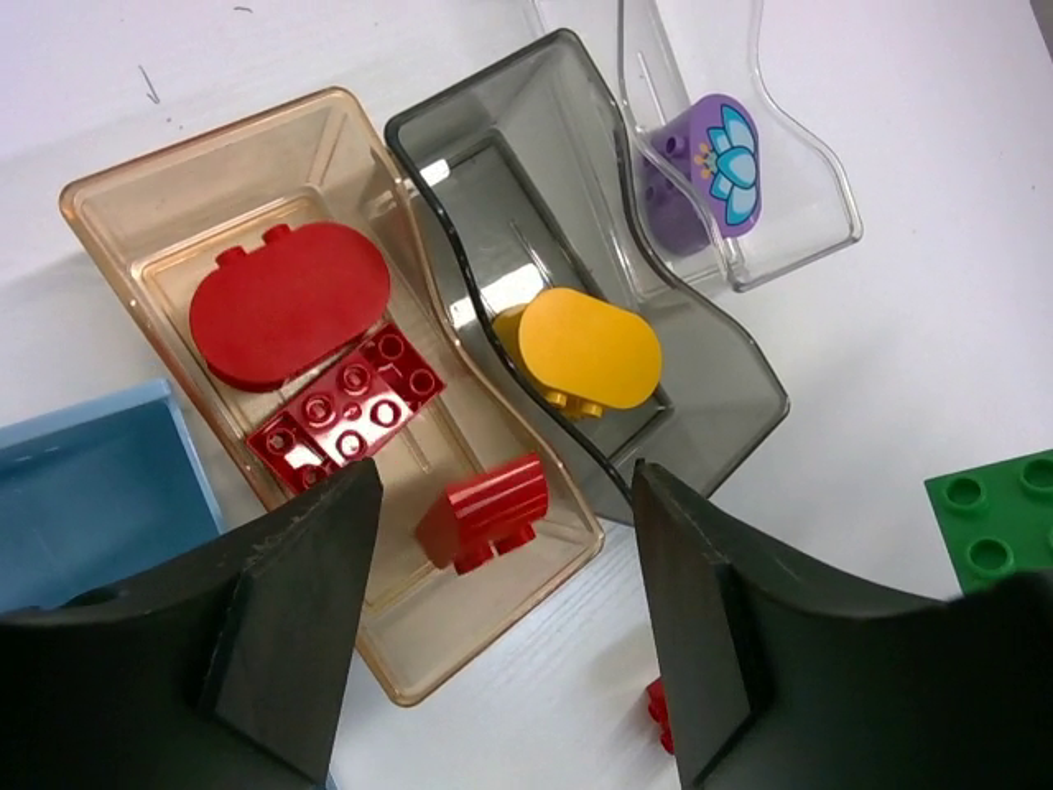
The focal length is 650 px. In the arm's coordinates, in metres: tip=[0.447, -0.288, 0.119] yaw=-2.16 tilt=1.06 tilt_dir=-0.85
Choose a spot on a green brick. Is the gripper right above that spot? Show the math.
Green brick: at (992, 509)
Spot straight below the gripper: (446, 478)
Error right in the picture ≈ 0.108 m
Error up in the picture ≈ -0.010 m
Picture right, in the arm's axes = (cos(yaw), sin(yaw)) = (cos(-2.16), sin(-2.16)) = (-0.556, -0.831)
Picture up, in the arm's axes = (-sin(yaw), cos(yaw)) = (0.831, -0.556)
Move = error right × picture right + error up × picture up = 0.108 × (-0.556, -0.831) + (-0.010) × (0.831, -0.556) = (-0.068, -0.084) m
Goal = tip + move = (0.447, -0.288) + (-0.068, -0.084) = (0.379, -0.372) m
Distance to move = √((-0.068)² + (-0.084)²) = 0.108 m
Lined up (within 0.02 m)? 0.108 ≥ 0.02, so no
